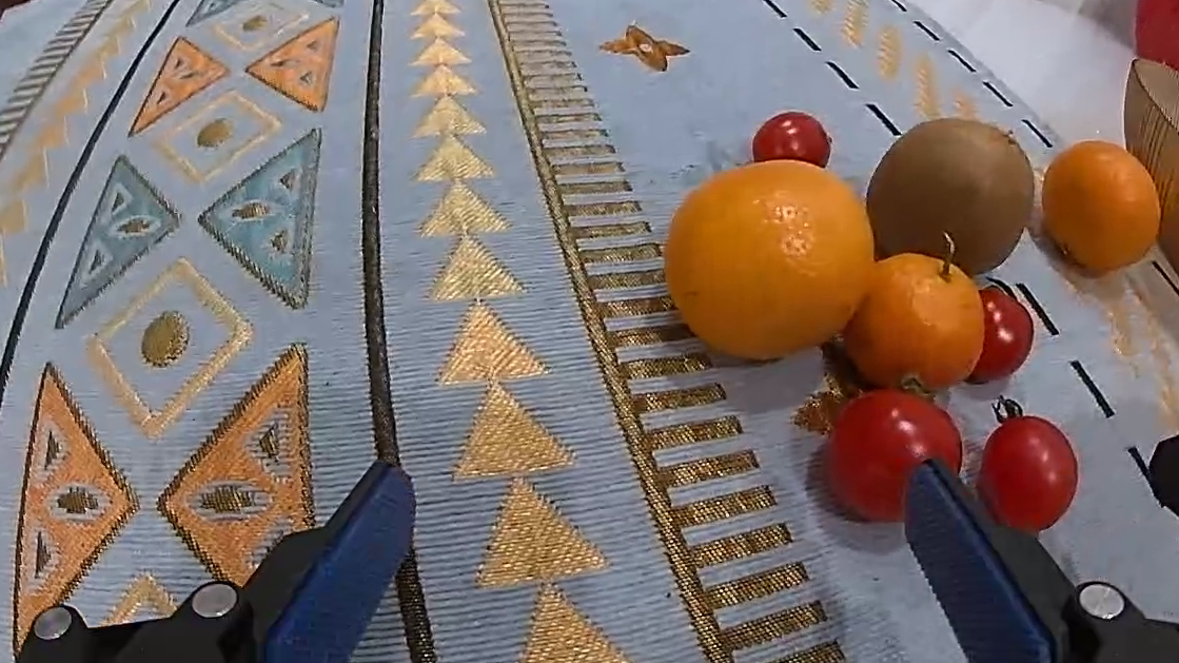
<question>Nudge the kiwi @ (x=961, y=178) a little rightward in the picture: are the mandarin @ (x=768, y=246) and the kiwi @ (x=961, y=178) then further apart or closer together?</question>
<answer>Further apart</answer>
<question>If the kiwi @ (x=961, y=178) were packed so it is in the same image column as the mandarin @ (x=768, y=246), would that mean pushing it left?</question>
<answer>Yes</answer>
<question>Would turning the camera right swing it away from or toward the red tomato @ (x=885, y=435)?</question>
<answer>Toward</answer>
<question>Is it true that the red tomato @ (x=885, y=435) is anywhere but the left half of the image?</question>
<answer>Yes</answer>
